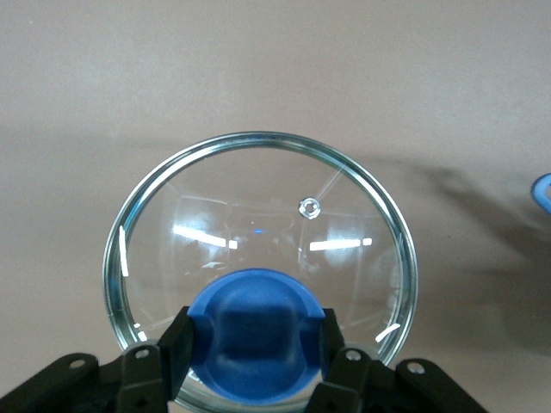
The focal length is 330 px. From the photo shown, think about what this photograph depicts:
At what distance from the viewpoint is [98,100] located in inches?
14.47

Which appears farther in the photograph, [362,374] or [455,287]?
[455,287]

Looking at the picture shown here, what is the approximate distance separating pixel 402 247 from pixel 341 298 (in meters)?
0.22

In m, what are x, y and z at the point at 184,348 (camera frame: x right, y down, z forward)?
(-0.038, 0.057, 0.136)

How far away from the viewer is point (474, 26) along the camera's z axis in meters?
0.34

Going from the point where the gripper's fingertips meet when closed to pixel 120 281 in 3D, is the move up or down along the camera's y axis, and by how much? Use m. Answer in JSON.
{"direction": "up", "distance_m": 0.023}

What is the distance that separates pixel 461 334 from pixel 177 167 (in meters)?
0.43

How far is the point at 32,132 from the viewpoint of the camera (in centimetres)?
37.7

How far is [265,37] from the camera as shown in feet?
1.15

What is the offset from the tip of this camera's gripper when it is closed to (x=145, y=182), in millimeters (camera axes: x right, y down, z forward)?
(-62, -77, 16)

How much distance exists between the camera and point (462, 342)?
0.44 m

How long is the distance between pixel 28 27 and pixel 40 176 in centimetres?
15.9

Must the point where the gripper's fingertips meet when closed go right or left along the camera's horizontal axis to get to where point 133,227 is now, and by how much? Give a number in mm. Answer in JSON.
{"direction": "left", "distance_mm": 69}

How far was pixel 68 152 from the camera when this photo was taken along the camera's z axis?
38.3 cm

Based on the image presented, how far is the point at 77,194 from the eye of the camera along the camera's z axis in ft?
1.30

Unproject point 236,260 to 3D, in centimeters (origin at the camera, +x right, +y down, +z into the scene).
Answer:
(-4.7, 5.7, 37.9)

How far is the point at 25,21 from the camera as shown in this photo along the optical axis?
13.75 inches

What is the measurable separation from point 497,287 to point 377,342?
0.31 metres

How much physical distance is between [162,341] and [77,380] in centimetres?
3.0

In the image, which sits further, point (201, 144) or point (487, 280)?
point (487, 280)

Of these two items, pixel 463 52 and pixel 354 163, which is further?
pixel 463 52

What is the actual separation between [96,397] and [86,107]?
355mm

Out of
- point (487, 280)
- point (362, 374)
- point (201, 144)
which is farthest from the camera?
point (487, 280)

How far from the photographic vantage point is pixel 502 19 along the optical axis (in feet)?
1.12

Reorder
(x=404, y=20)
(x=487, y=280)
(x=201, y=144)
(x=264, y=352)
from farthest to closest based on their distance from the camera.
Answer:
1. (x=487, y=280)
2. (x=404, y=20)
3. (x=201, y=144)
4. (x=264, y=352)

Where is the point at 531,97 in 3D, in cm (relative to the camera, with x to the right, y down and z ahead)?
(27.6, -12.3, 36.1)

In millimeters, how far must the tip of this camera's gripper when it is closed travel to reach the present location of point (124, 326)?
80
